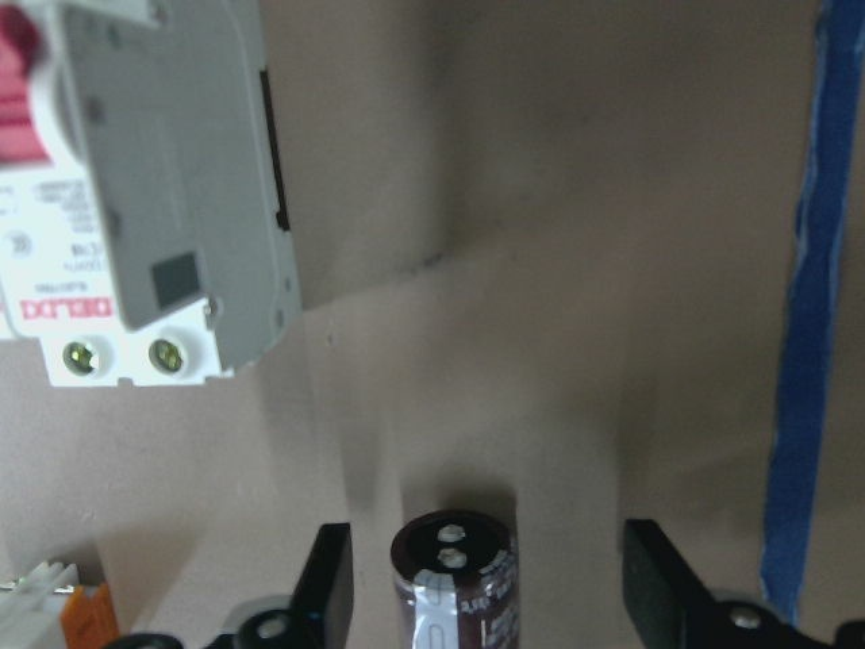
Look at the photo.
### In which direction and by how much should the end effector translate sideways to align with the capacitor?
0.3 in to the left

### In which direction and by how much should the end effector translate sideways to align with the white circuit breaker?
2.2 in to the left

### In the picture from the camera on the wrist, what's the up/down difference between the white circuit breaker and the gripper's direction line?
3.3 in up

